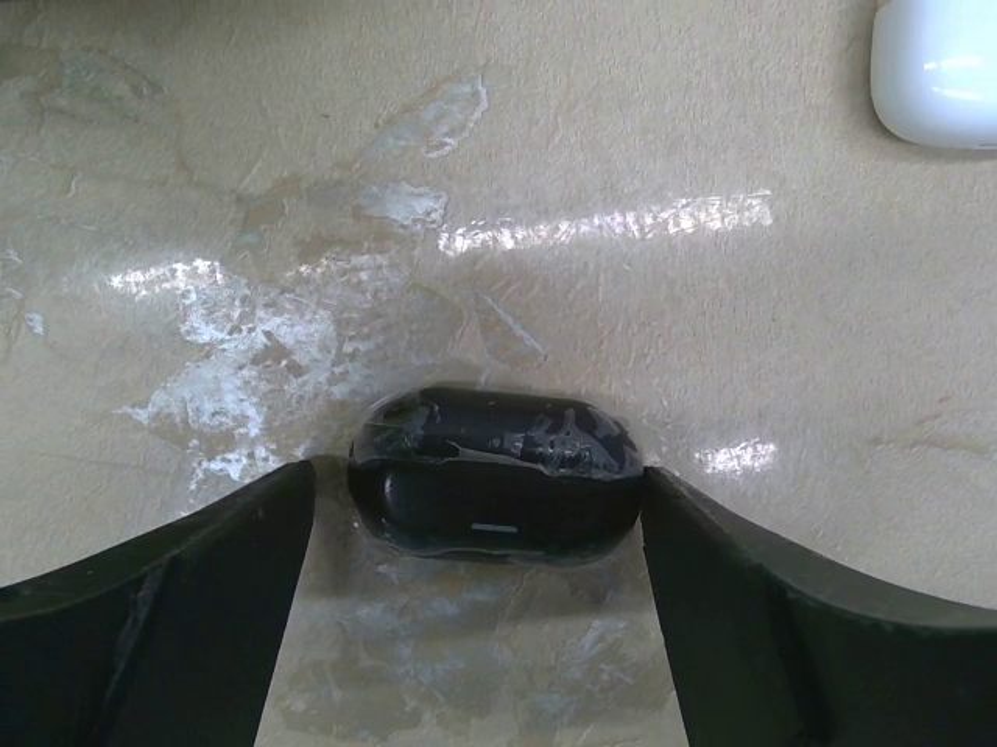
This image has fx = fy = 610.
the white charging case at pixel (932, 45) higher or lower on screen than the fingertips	Higher.
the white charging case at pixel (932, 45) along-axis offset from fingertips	5.4 centimeters.
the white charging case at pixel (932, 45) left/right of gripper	Right.
